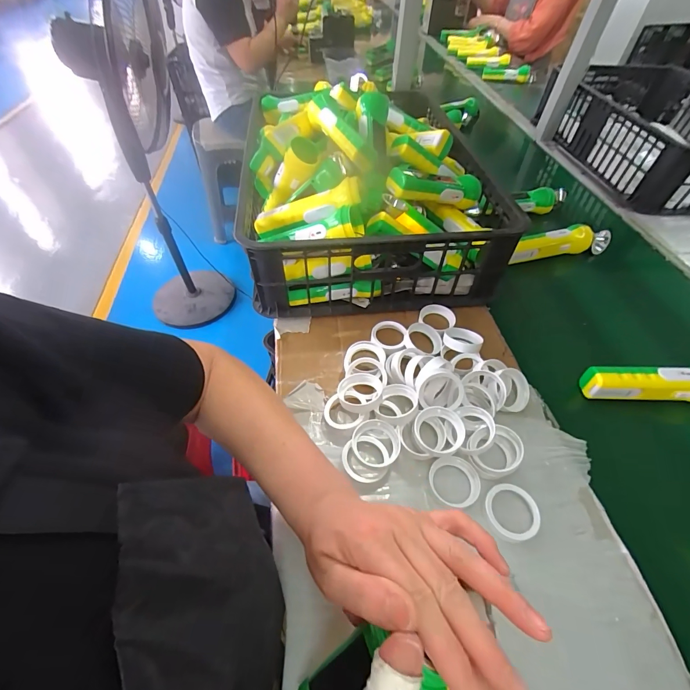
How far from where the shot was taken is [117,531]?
0.17 metres

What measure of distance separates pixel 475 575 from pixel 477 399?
0.27 metres

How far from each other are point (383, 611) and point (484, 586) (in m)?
0.06

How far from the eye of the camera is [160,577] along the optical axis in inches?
6.98

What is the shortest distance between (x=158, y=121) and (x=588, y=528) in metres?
1.33

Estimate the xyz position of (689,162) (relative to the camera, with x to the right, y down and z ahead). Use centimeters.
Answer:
(67.8, -35.8, 67.7)

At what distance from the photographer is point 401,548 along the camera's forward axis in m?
0.20

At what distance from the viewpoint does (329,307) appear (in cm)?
53.1

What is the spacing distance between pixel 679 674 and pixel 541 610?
10.7 centimetres

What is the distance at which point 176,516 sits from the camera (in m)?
0.21

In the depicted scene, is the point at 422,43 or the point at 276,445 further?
the point at 422,43

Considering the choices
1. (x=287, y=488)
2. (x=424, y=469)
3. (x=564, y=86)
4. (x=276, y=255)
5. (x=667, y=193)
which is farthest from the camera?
(x=564, y=86)

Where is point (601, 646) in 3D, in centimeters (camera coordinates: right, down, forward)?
(21.9, 25.8, 29.4)

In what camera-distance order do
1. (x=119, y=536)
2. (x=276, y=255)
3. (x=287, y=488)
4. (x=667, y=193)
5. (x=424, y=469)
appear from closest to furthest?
(x=119, y=536)
(x=287, y=488)
(x=424, y=469)
(x=276, y=255)
(x=667, y=193)

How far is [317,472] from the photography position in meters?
0.30

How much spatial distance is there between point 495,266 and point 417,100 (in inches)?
22.63

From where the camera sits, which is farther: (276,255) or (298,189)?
(298,189)

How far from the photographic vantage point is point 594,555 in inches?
13.32

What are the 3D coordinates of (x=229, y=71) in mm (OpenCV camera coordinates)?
(-470, -1110, 1395)

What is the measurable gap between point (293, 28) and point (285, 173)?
1.36 meters

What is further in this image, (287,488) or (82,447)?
(287,488)

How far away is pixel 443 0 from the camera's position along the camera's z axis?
5.817 feet

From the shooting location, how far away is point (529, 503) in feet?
1.15
